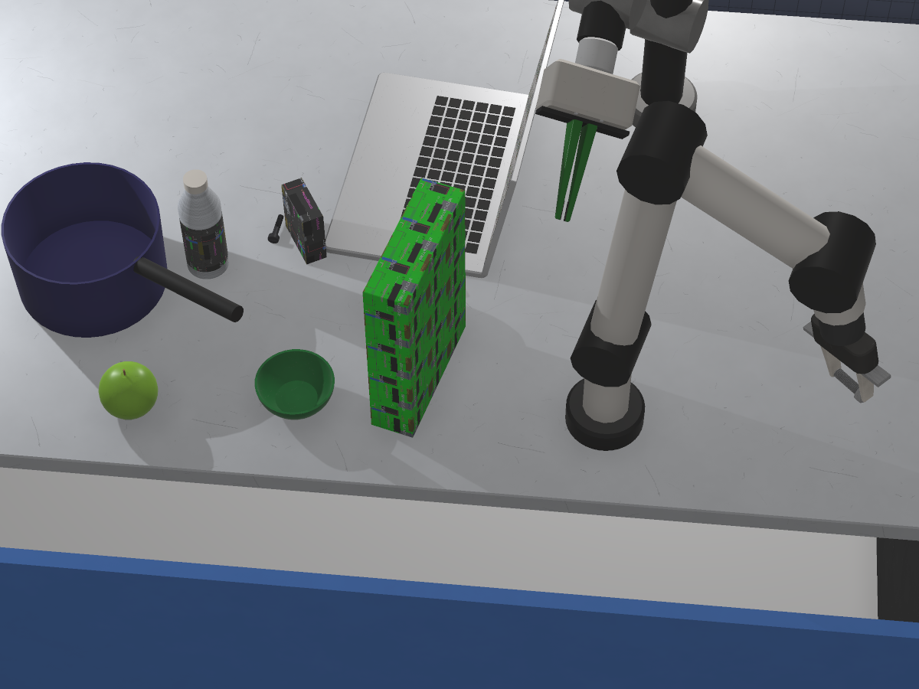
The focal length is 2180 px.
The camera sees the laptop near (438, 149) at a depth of 2.96 m.
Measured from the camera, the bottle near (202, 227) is 2.76 m away.
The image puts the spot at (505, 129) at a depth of 2.98 m.
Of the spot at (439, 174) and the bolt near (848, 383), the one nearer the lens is the bolt near (848, 383).
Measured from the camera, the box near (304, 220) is 2.80 m away.
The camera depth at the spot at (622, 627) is 2.45 m.
